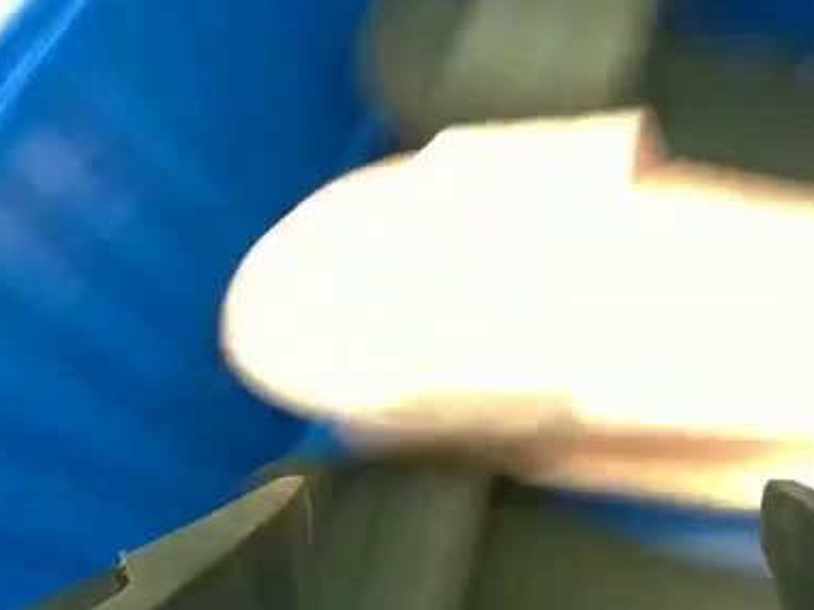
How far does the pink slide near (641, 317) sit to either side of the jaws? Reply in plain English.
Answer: Roughly 4.1 cm right.
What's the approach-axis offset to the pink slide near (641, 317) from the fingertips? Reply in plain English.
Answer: Approx. 11.3 cm.
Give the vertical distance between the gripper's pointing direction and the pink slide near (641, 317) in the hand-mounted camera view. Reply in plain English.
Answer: About 0.2 cm up.
